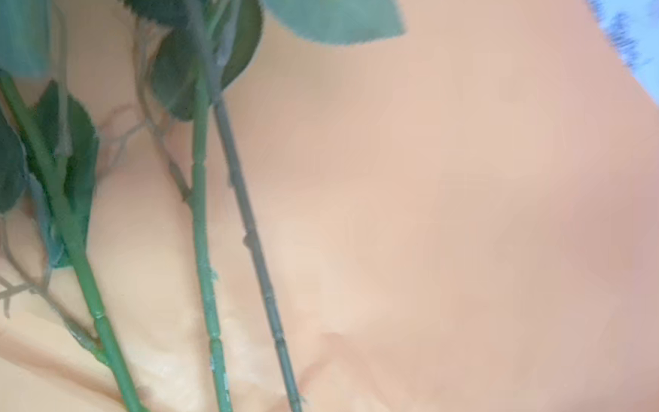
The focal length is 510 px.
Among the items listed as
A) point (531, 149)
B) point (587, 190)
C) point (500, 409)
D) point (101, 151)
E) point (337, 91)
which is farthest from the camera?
point (587, 190)

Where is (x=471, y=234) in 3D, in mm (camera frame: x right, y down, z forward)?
(67, 14, 243)

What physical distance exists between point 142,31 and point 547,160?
0.666 ft

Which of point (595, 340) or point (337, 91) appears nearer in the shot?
point (337, 91)

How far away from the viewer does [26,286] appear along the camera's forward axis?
0.152 m

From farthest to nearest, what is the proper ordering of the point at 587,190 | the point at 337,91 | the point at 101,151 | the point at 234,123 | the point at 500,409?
the point at 587,190 > the point at 500,409 > the point at 337,91 > the point at 234,123 > the point at 101,151

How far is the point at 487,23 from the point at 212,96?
146 millimetres

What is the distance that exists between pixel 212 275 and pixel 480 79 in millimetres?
156

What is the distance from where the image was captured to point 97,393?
0.158m

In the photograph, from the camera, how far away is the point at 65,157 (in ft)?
0.514

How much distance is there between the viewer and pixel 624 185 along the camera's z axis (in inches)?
12.01

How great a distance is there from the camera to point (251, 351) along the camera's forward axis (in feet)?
0.608

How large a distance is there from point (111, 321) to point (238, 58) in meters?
0.093

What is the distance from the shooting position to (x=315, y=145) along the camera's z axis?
0.206 m

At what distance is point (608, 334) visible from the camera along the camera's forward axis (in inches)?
11.45

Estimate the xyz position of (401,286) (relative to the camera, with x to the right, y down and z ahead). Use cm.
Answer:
(3.1, 3.5, 22.1)

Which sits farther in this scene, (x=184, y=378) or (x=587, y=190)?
(x=587, y=190)

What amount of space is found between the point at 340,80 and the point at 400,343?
0.107 meters

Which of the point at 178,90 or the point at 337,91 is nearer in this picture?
the point at 178,90

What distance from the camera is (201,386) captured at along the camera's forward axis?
0.575 ft

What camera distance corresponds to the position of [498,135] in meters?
0.256

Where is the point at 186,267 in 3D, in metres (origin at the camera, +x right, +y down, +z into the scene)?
(-0.051, 0.021, 0.177)

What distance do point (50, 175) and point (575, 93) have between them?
25.9cm
